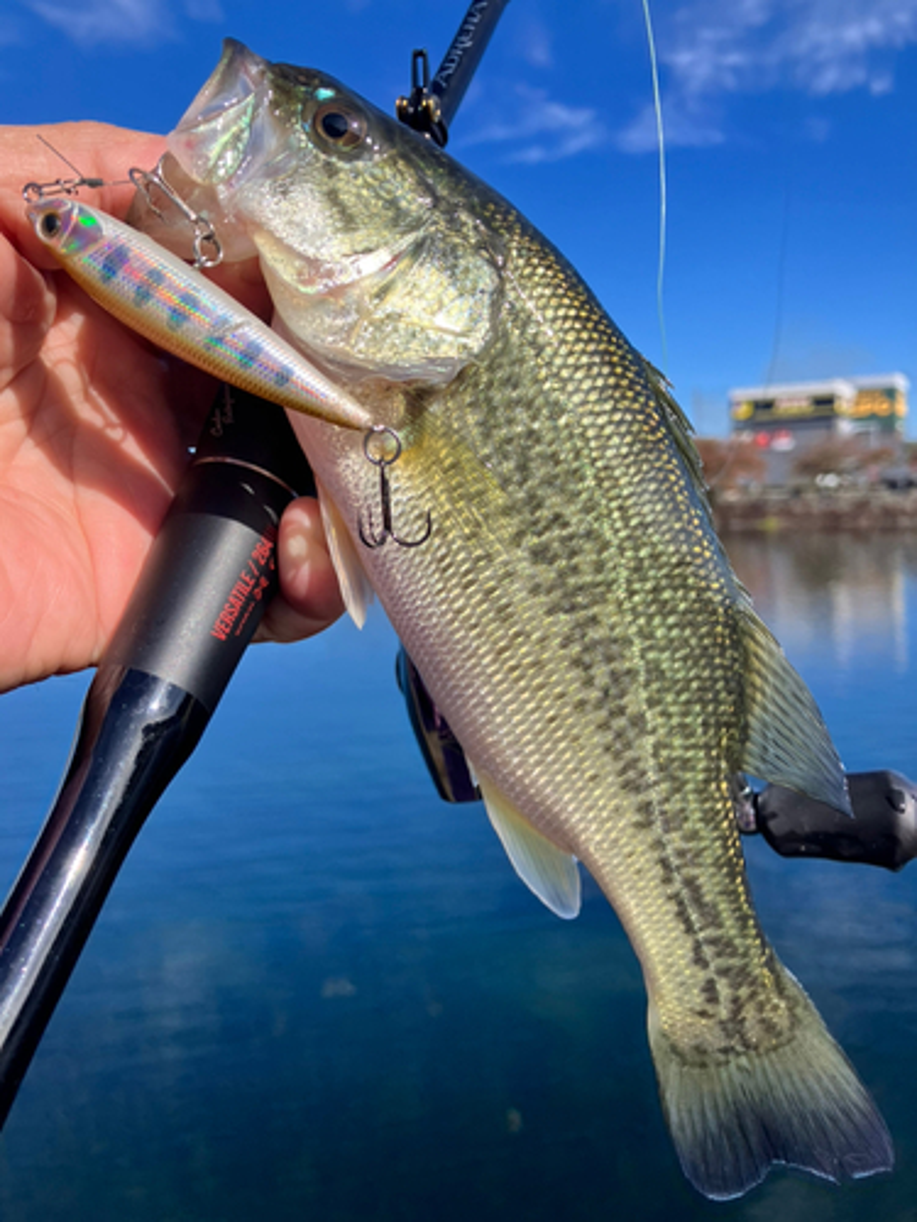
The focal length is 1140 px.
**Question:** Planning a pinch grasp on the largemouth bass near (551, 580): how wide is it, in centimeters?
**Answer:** 8cm.

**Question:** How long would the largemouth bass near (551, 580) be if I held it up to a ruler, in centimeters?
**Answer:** 31cm.

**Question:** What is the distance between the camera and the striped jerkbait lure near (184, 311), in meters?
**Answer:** 0.25m.

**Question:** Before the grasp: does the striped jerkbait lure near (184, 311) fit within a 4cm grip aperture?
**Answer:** Yes.

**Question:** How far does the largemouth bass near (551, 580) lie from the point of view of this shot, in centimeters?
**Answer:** 27cm.

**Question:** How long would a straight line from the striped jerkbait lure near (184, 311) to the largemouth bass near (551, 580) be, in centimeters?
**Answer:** 10cm.

